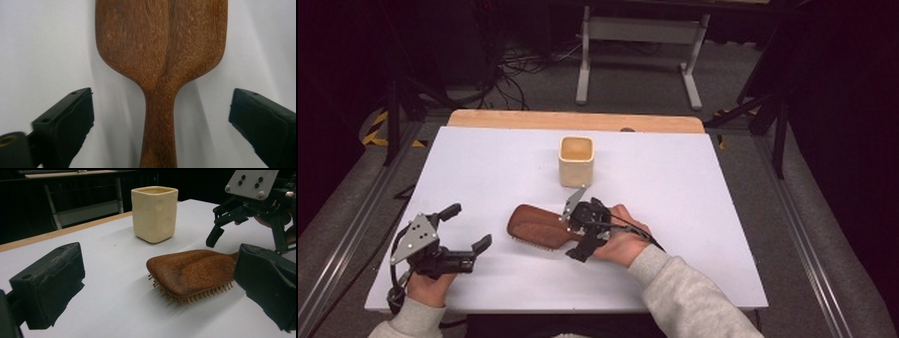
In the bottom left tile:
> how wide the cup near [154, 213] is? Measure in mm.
97
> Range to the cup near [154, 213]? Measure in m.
0.301
